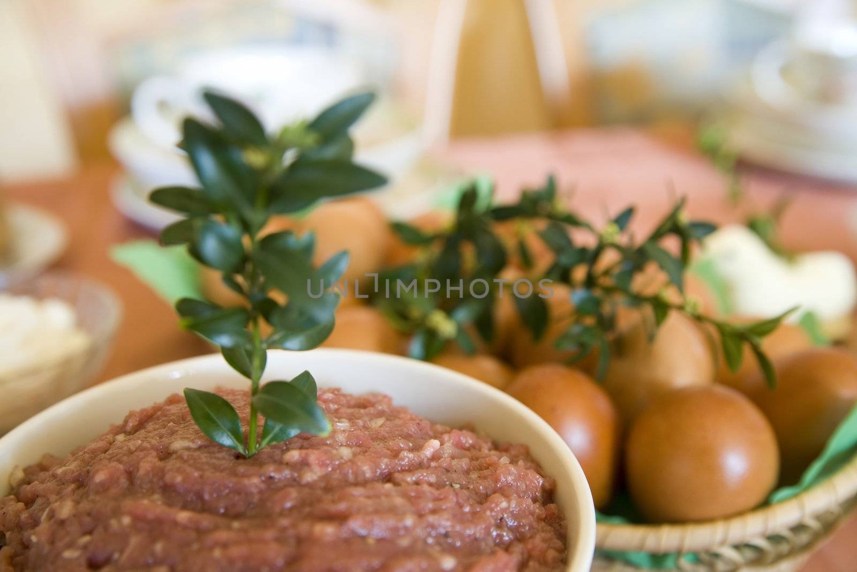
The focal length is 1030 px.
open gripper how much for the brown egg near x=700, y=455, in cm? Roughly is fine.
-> 5 centimetres.
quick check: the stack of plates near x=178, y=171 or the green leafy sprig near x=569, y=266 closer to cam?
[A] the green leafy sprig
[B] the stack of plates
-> A
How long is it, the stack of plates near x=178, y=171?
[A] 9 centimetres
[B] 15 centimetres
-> B
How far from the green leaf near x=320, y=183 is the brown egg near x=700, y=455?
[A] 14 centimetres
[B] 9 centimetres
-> A
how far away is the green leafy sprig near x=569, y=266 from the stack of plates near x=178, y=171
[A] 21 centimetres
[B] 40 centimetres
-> A
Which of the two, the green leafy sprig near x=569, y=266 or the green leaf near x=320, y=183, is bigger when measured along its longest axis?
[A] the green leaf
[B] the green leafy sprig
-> B
